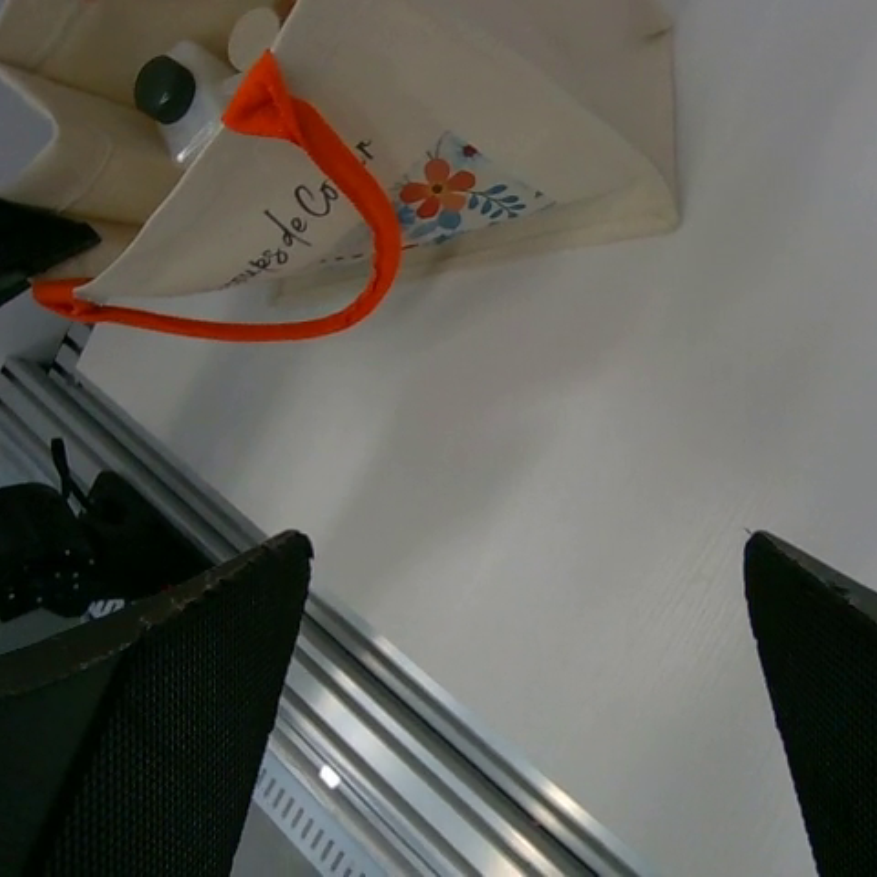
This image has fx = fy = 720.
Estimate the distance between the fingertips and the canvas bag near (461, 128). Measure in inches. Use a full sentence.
Measured at the fingertips, my distance to the canvas bag near (461, 128) is 10.0 in.
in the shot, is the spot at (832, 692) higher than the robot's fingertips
No.
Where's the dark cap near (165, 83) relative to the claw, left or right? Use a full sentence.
Relative to the end effector, the dark cap near (165, 83) falls on the left.
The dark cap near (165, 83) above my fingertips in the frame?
Yes.
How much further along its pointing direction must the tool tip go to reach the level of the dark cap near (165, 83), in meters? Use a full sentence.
Along the gripper's pointing direction, the dark cap near (165, 83) lies ahead of the fingertips by 0.344 m.
